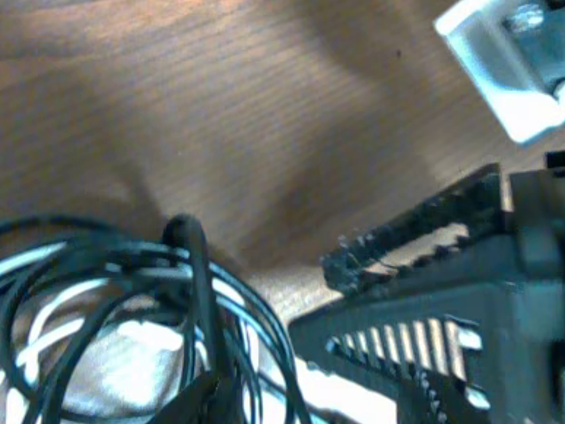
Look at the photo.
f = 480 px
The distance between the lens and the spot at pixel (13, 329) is 0.175 m.
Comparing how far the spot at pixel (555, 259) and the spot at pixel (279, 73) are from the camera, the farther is the spot at pixel (279, 73).
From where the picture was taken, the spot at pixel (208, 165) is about 0.208 m away.
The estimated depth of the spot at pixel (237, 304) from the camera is 0.184 m.
